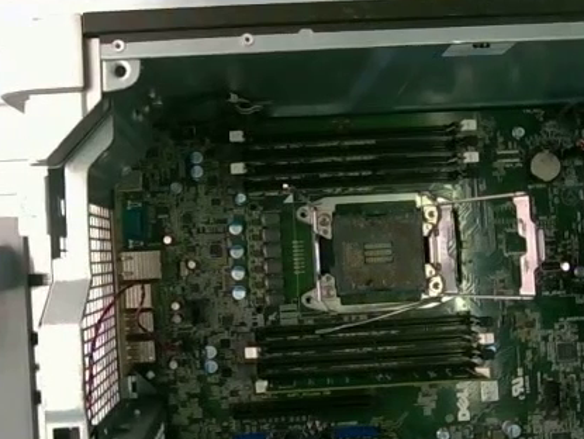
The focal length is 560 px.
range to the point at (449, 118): 37.4 centimeters.
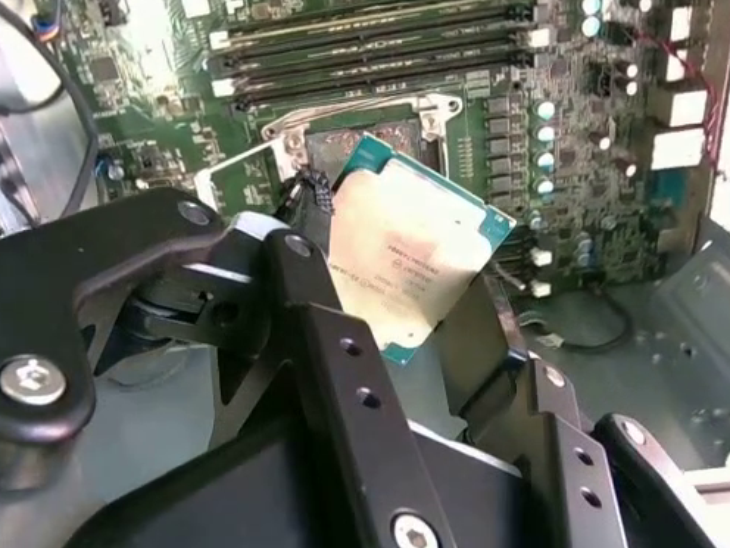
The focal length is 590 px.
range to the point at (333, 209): 14.3 centimeters.
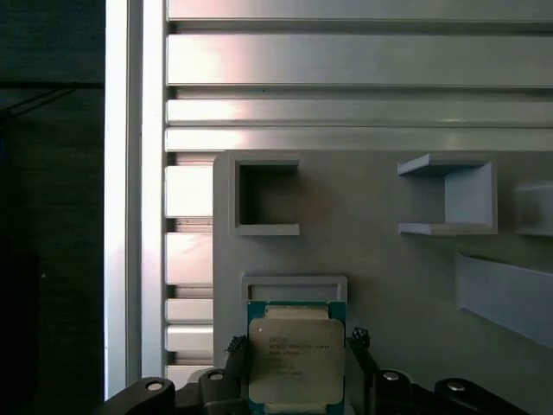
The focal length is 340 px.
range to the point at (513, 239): 19.9 centimeters.
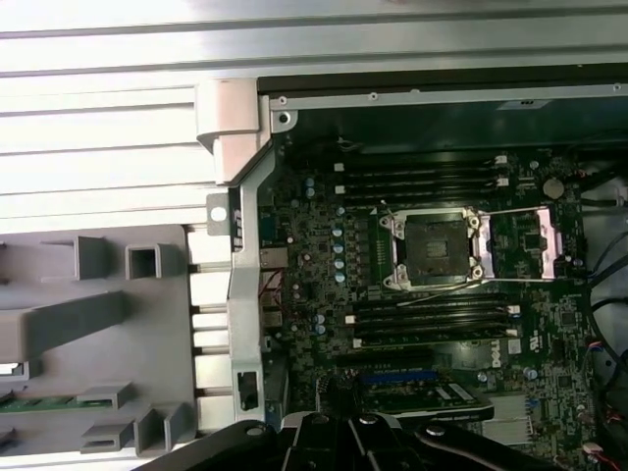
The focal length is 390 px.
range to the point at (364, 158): 35.9 centimeters.
